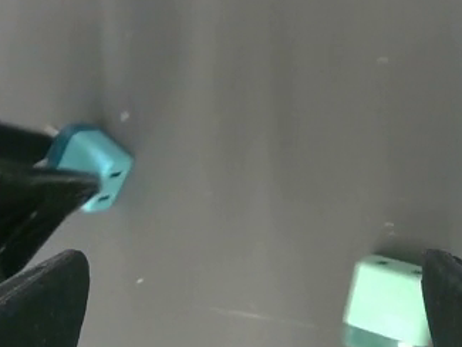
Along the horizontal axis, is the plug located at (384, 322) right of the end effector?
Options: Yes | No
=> Yes
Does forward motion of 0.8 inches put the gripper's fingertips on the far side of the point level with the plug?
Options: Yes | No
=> No
